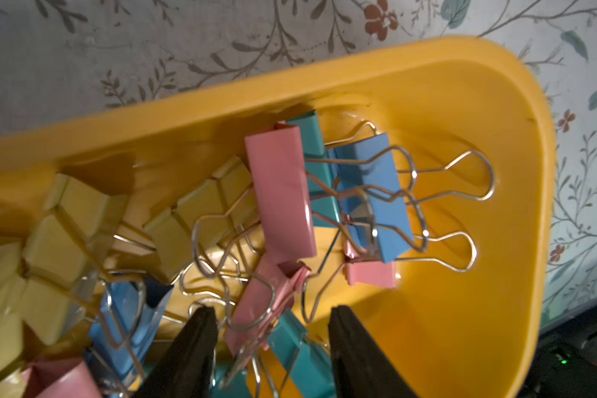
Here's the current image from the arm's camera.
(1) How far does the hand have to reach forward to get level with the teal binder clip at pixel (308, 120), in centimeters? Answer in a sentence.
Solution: The remaining forward travel before the fingers are even with the teal binder clip at pixel (308, 120) is 4.2 cm.
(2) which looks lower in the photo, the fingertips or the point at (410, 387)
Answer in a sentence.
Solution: In the photo, the point at (410, 387) appears lower than the fingertips.
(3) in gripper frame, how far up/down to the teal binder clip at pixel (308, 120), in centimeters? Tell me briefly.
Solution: You'd move 5.9 cm up.
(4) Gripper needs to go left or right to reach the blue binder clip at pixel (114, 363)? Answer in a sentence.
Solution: Horizontally, the blue binder clip at pixel (114, 363) is offset from the gripper to the left.
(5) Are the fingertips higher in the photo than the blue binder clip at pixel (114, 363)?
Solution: Yes.
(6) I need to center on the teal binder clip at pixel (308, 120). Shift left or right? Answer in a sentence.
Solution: To grasp the teal binder clip at pixel (308, 120), the jaws have to slide right.
